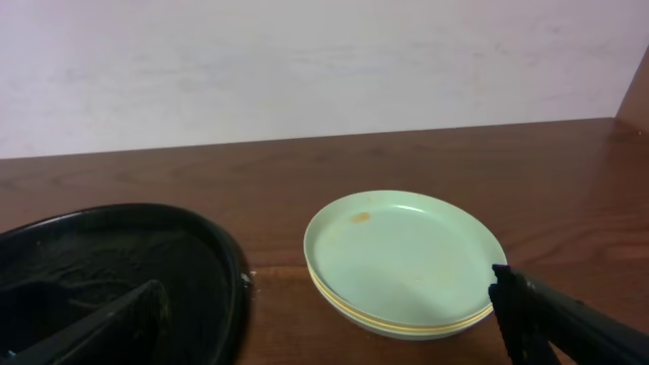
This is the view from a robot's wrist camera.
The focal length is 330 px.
How far ahead, along the approach direction, is the small orange-brown fleck at (x=357, y=215) from the gripper fingers?
a) 10 in
b) 6 in
Answer:
a) 10 in
Should you shift left or right to be lined up with the small orange-brown fleck at (x=357, y=215)?
a) left
b) right
Answer:
b) right
